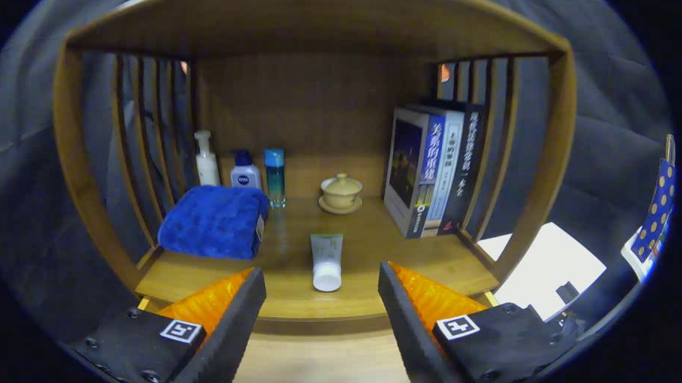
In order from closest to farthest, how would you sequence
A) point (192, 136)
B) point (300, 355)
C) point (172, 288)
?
1. point (172, 288)
2. point (300, 355)
3. point (192, 136)

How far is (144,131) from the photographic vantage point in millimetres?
281

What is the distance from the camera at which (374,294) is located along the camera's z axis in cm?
31.2

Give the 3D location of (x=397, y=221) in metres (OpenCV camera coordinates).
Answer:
(0.115, 0.072, 0.488)

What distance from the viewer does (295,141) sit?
1.751 feet

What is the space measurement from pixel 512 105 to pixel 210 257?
0.552 m

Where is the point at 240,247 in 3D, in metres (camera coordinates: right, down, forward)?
(-0.154, 0.102, 0.346)

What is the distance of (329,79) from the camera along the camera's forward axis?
0.474 metres

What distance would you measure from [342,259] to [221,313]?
0.311 m

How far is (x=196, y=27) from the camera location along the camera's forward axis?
191mm

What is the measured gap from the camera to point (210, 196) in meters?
0.441

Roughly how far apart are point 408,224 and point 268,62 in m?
0.477

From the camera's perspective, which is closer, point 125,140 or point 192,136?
point 125,140

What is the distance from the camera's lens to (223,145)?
51.6 centimetres

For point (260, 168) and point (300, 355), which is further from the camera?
point (260, 168)

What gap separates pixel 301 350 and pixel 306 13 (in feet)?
1.809

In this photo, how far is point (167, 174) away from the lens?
0.371 metres

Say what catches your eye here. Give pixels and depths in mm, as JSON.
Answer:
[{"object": "white pump bottle", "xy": [205, 158], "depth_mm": 477}, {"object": "blue-capped white bottle", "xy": [244, 171], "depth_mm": 499}, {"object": "teal bottle", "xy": [275, 176], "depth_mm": 519}]
